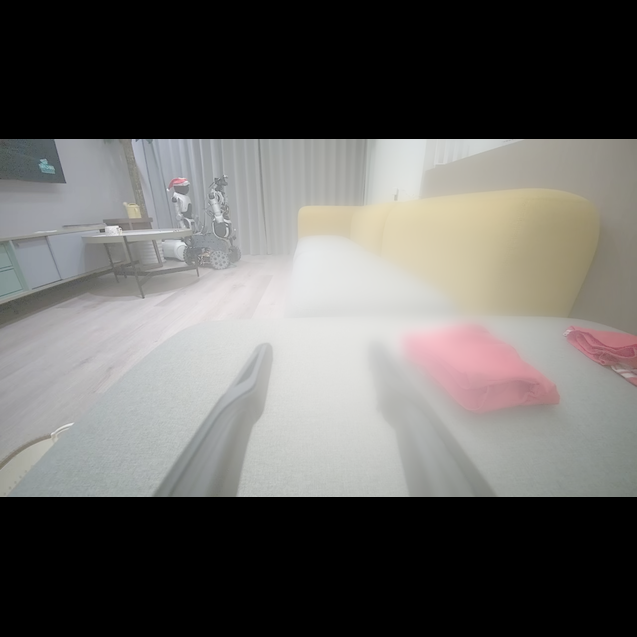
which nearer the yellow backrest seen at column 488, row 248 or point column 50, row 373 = yellow backrest seen at column 488, row 248
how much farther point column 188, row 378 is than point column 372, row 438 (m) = 0.09
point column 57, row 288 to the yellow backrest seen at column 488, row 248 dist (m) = 3.11
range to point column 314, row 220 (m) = 2.81
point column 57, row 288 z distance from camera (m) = 2.04
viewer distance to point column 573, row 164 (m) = 0.72
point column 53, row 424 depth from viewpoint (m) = 0.76
